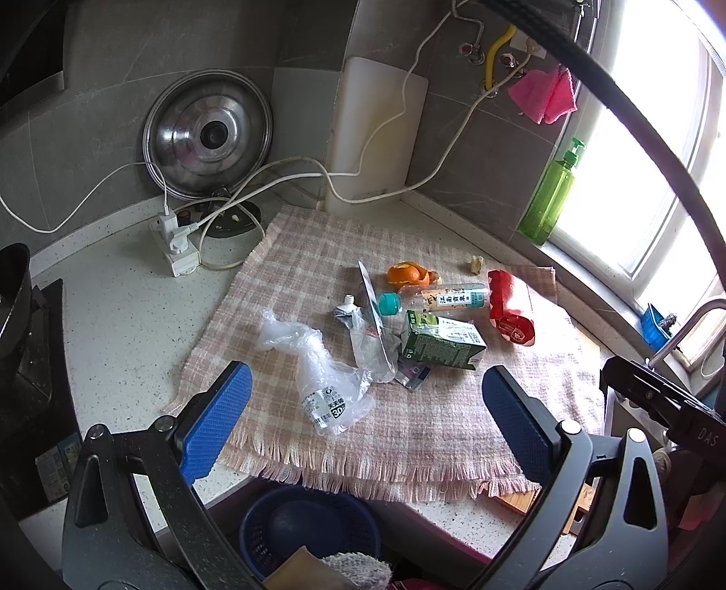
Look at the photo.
how far away is the point at (312, 333) from the small labelled bottle at (447, 298)
Tell me briefly.
Answer:
Looks like 8.3 inches.
Is the small labelled bottle at (447, 298) or is the checked cloth at (431, 422) the farther one from the camera? Tell me briefly.
Answer:
The small labelled bottle is farther.
the long flat wrapper at (375, 318) or the small scrap at (475, 264) nearer to camera
Tell me briefly.
Answer:
Pretty sure it's the long flat wrapper.
What's the spatial distance between the squeezed tube at (348, 312) and the red packet at (511, 307)? Tell me briefly.
Answer:
It comes to 10.0 inches.
How far does the camera sit from the red packet at (511, 307)? Tell me briefly.
Answer:
Roughly 15.6 inches from the viewpoint.
I'd like the distance from the camera to the point at (386, 95). Tell me briefly.
Answer:
I'd say 19.3 inches.
